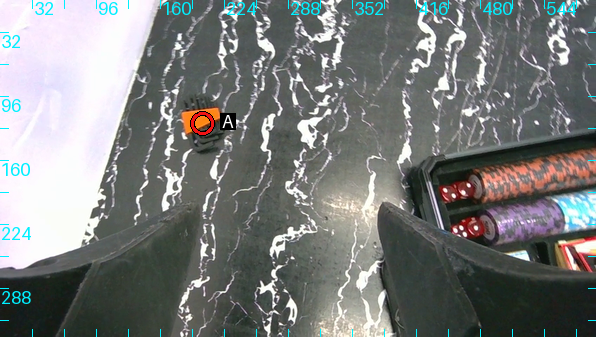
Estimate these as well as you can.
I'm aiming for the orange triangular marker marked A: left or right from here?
Left.
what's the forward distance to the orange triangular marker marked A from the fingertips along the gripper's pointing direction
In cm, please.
22 cm.
